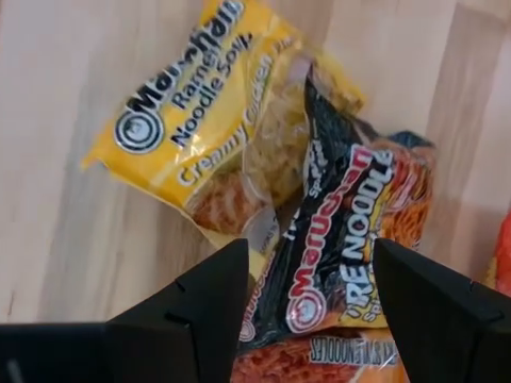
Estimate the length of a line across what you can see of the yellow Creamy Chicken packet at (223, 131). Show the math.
Physical size ≈ 12.2 cm
Edges: (175, 207), (290, 25)
Size in the image = √((290 − 175)² + (207 − 25)²) = 215 px
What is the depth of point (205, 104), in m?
0.176
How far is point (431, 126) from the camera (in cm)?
24.9
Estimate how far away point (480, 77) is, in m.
0.255
